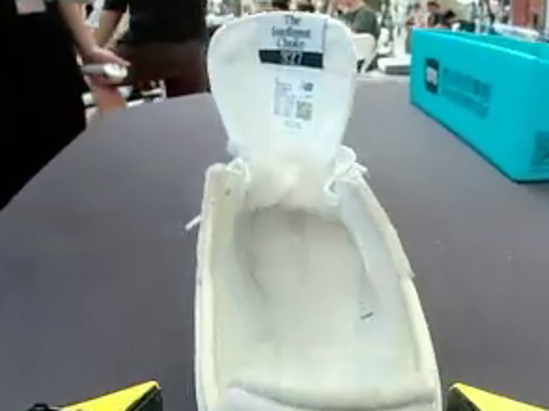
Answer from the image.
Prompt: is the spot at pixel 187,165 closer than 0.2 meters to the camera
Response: no

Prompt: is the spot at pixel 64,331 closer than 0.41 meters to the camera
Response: yes

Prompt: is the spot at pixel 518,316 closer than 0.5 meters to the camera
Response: yes

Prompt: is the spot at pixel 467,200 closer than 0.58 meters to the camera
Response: yes

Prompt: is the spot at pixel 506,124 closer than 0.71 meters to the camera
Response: yes

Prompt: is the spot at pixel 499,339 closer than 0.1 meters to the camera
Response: no

